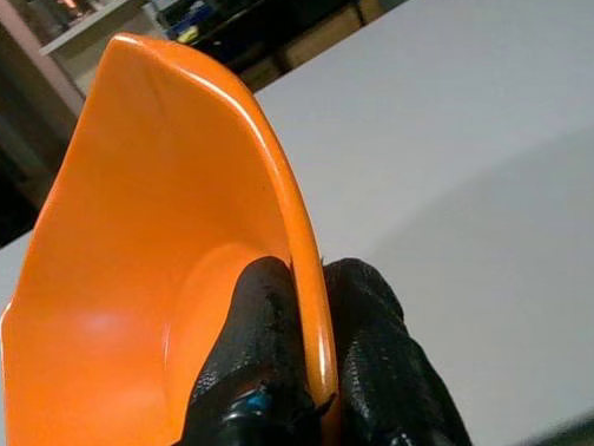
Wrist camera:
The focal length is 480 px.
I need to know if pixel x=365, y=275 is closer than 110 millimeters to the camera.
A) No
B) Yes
B
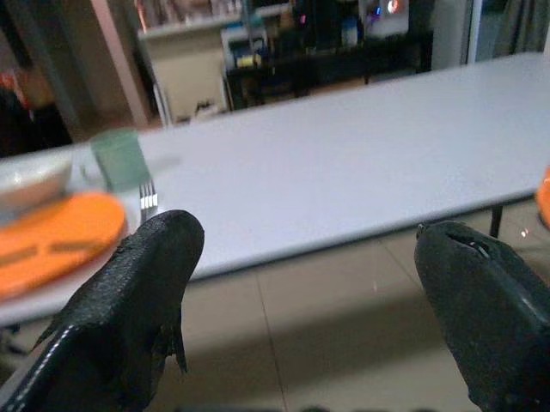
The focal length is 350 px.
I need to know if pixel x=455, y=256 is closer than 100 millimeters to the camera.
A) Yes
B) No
A
